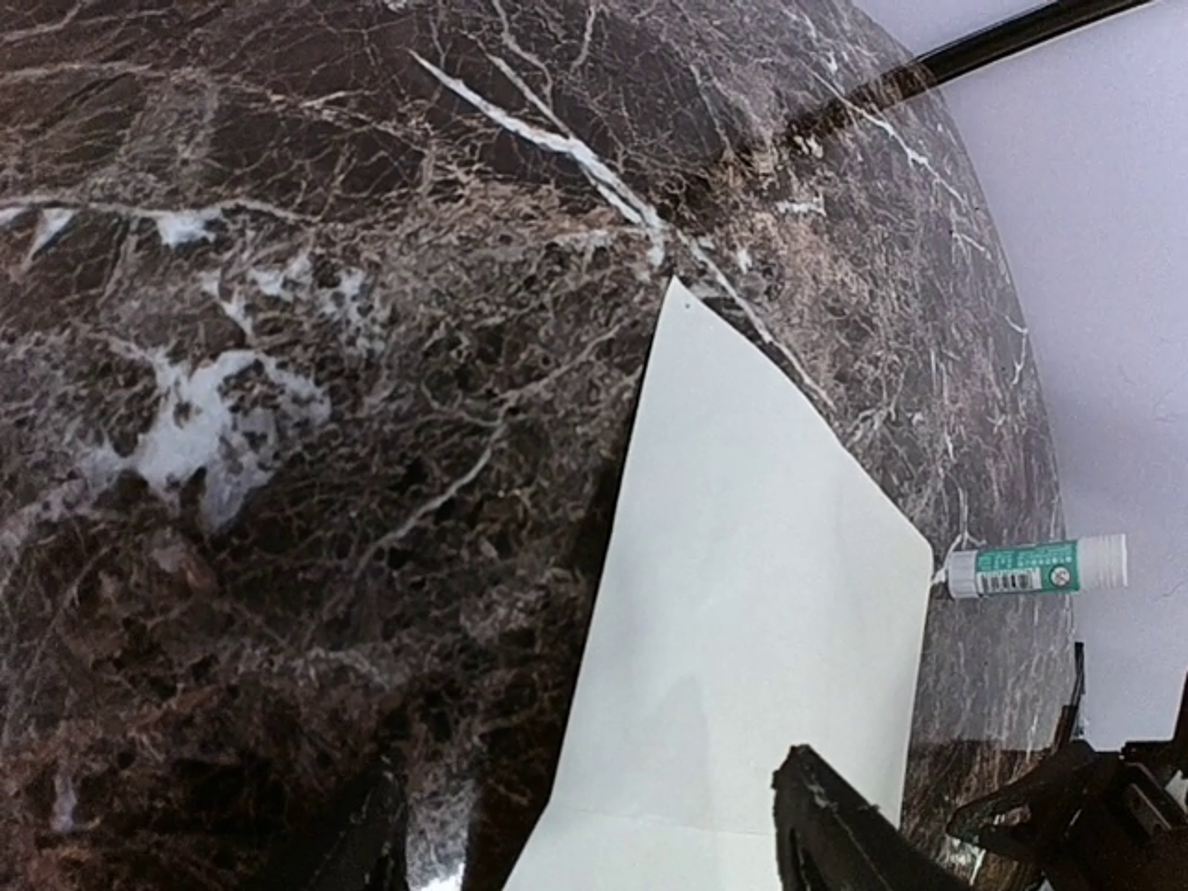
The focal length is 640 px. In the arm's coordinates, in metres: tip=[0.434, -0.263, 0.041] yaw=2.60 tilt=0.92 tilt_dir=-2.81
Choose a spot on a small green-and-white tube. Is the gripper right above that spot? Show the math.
Small green-and-white tube: at (1031, 568)
Spot straight below the gripper: (510, 757)
Offset right in the picture: about 0.241 m
Offset up in the picture: about 0.030 m
Picture right, in the arm's axes = (cos(yaw), sin(yaw)) = (cos(2.60), sin(2.60)) = (-0.857, 0.516)
Picture up, in the arm's axes = (-sin(yaw), cos(yaw)) = (-0.516, -0.857)
Move = offset right * picture right + offset up * picture up = 0.241 * (-0.857, 0.516) + 0.030 * (-0.516, -0.857) = (-0.222, 0.099) m
Target = tip + move = (0.434, -0.263) + (-0.222, 0.099) = (0.212, -0.164) m
Length of the move = sqrt((-0.222)^2 + 0.099^2) = 0.243 m
Lined up (within 0.02 m)? 0.243 >= 0.02, so no
